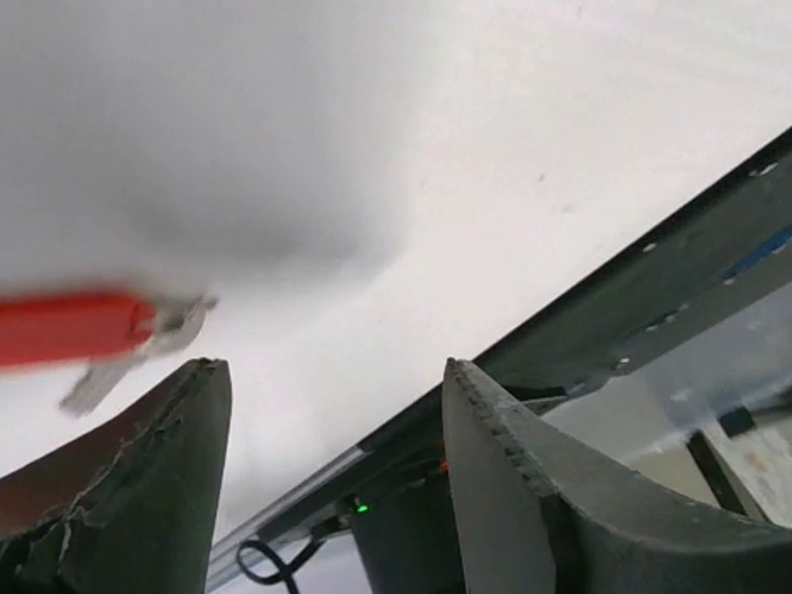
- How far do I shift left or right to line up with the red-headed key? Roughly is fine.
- left by 6 cm
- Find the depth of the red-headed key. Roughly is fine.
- 13 cm
